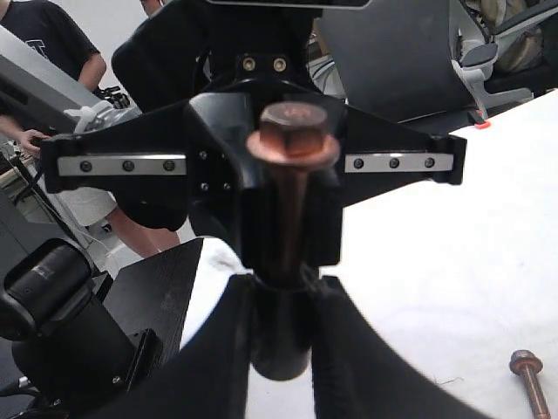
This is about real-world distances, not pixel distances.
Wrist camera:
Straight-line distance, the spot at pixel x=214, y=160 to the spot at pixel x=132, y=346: 15.1 inches.
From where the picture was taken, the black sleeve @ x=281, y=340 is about 4.3 inches away.
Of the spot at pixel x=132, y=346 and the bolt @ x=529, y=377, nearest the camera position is the bolt @ x=529, y=377.
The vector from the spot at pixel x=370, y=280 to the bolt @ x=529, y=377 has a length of 7.1 inches.
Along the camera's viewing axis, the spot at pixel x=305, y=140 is 3.6 inches out.
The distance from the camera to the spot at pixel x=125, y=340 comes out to 17.7 inches.
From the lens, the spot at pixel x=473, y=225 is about 18.0 inches away.
